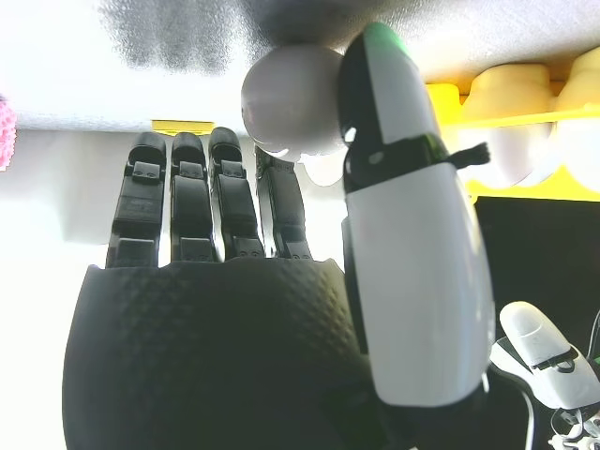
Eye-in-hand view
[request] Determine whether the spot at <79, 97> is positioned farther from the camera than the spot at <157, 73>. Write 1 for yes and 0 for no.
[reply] 1
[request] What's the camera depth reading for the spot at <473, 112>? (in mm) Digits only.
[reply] 129
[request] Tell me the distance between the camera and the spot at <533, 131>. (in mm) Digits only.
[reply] 124
